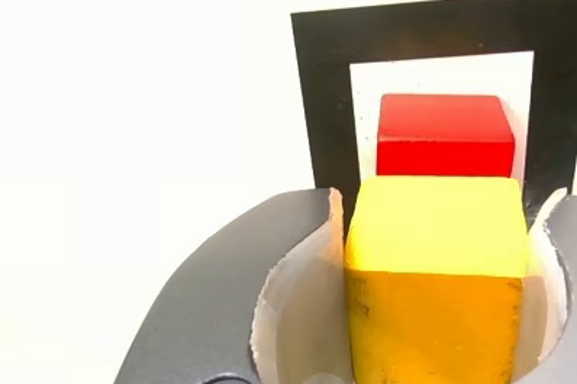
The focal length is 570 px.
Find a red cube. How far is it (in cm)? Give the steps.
Position in the image: (429, 135)
Edge pixels: (379, 134), (512, 136)
Size in pixels = √((512 - 379)² + (136 - 134)²) = 133 px
Physical size ≈ 3.9 cm
Distance from the camera = focal length × physical size / size in pixels = 570 × 3.9 / 133 = 16.7 cm
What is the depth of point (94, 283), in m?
0.26
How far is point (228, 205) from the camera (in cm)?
23.2
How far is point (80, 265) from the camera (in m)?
0.26
